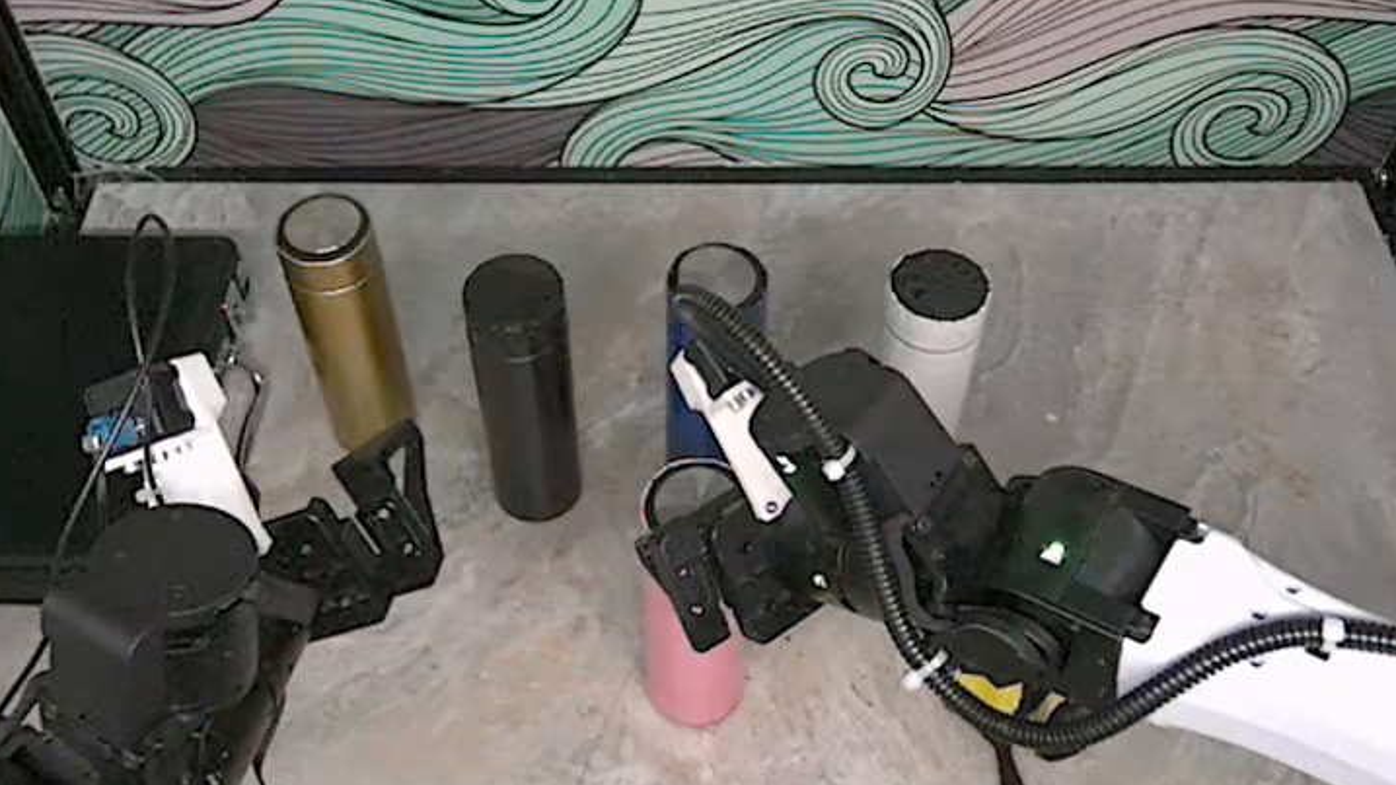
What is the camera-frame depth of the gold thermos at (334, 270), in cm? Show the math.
Physical size ~ 10.9 cm
Edges: (309, 194), (360, 346)
Size in the image = sqrt((360 - 309)**2 + (346 - 194)**2) = 160 px
Focal length ~ 1420 px
Distance from the camera = focal length * physical size / size in the image = 1420 * 10.9 / 160 = 96.7 cm
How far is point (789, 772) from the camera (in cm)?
89.8
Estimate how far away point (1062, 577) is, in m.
0.522
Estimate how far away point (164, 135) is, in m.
1.257
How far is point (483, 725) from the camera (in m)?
0.921
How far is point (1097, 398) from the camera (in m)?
1.091
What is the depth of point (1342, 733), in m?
0.475
